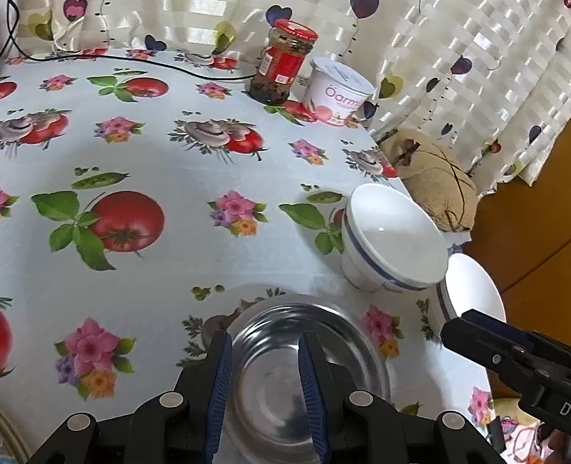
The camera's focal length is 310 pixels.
The depth of the spot at (x=102, y=134) is 28.8 cm.
From where the picture was taken, the spot at (x=385, y=373) is about 20.2 cm away.
The depth of the spot at (x=454, y=37) is 48.4 cm.
From the viewpoint of this photo, the spot at (x=282, y=306) is 20.2 cm away.
The spot at (x=392, y=133) lies at roughly 72.2 cm from the camera.
The spot at (x=338, y=132) sits 49.1 cm from the camera.
The camera sees the spot at (x=98, y=167) at a depth of 25.9 cm.
